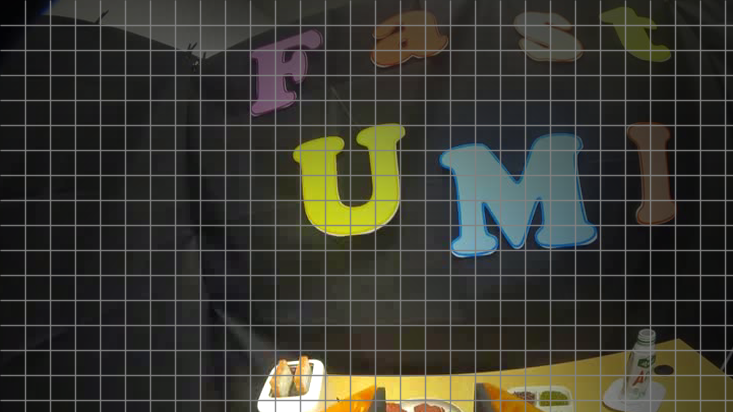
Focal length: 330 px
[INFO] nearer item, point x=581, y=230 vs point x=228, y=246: Point x=581, y=230.
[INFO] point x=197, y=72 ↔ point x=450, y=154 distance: 0.96 meters.
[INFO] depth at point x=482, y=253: 0.76 meters.
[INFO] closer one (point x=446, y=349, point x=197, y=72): Point x=446, y=349.
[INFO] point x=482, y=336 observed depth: 0.75 meters.
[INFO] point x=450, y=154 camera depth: 0.78 meters.
